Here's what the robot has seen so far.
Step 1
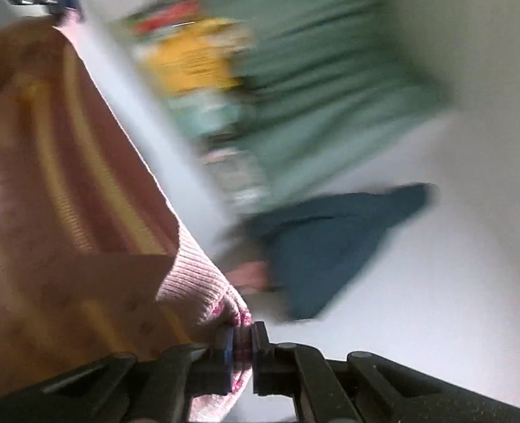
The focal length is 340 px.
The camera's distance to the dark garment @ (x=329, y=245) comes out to 5.1 feet.
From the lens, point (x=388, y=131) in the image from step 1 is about 5.3 feet away.
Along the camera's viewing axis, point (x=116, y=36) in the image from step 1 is 2.4 feet out.
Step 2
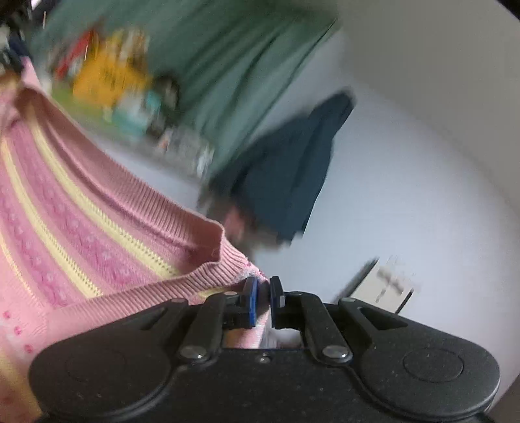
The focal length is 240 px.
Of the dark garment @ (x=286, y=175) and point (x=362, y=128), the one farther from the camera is point (x=362, y=128).
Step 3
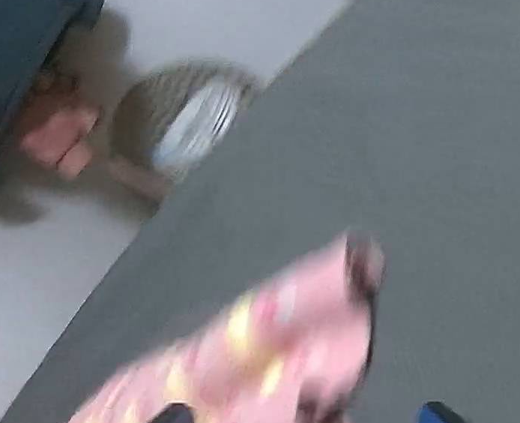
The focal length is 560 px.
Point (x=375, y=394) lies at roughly 0.6 feet from the camera.
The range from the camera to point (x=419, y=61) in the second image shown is 3.4 feet.
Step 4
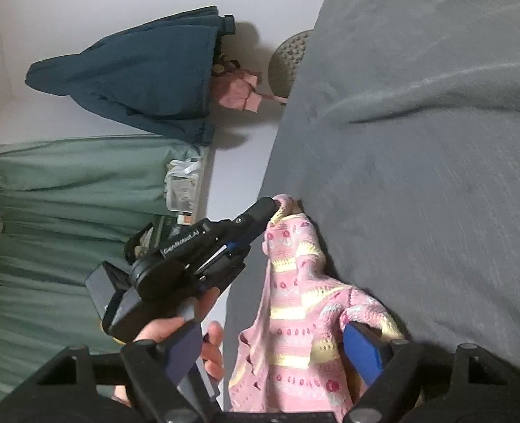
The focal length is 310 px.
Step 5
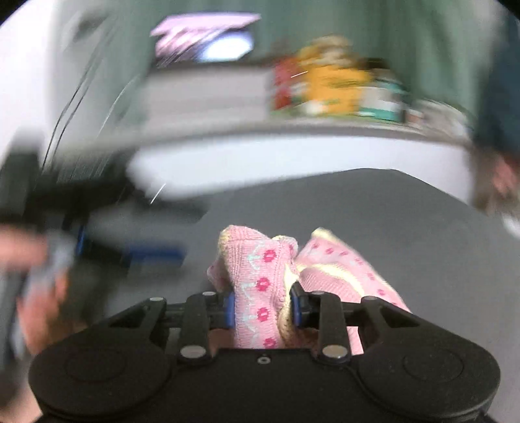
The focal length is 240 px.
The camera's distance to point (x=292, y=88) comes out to 3.1 feet.
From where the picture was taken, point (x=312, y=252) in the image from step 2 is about 5.0 feet away.
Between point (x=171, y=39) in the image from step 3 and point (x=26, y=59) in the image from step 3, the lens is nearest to point (x=26, y=59) in the image from step 3.
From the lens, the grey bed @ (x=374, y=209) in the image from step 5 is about 1.5 feet away.
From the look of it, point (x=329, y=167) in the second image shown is 4.9 feet from the camera.
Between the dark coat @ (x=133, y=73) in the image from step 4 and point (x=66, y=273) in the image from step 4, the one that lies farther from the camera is point (x=66, y=273) in the image from step 4.
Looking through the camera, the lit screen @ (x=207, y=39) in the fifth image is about 1.9 feet away.
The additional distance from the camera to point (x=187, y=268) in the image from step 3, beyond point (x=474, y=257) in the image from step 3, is 0.6 feet.
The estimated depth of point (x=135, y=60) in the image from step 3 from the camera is 5.0 feet.
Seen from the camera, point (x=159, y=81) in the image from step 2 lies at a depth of 3.6 feet.
